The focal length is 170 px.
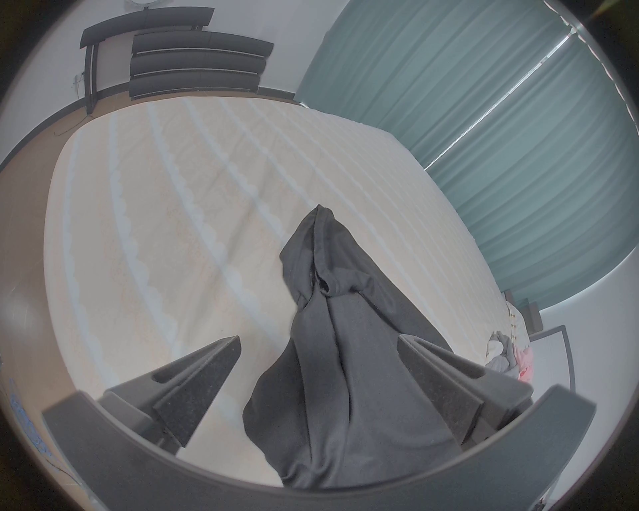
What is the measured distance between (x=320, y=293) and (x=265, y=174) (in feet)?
0.622

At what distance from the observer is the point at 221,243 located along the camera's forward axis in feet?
0.539

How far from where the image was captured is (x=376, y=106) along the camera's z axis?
1.133m

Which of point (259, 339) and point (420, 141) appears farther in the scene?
point (420, 141)

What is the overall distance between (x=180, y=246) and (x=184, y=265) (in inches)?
0.83

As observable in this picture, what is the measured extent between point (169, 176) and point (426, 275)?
47.1 cm

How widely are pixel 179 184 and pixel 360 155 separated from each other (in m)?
0.459

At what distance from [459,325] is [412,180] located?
0.557 metres

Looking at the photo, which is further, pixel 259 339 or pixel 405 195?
pixel 405 195

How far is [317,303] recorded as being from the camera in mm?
175

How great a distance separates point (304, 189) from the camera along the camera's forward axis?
0.861 ft

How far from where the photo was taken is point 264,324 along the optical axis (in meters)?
0.153

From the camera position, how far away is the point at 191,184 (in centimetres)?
17.2

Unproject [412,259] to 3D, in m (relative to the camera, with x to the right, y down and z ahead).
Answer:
(0.195, 0.010, 0.329)

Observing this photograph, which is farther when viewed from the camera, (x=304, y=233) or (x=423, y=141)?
(x=423, y=141)

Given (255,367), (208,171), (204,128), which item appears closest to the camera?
(255,367)

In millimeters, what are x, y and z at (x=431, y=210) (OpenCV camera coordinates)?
(418, -165, 559)

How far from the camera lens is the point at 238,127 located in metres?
0.261

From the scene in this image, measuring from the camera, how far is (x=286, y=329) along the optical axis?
6.32 inches

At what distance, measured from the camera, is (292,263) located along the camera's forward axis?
187 mm

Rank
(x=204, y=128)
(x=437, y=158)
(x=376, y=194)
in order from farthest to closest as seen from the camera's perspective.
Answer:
(x=437, y=158) → (x=376, y=194) → (x=204, y=128)

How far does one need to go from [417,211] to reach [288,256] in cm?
45.1

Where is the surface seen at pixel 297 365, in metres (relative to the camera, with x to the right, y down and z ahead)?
(-0.019, 0.099, 0.137)
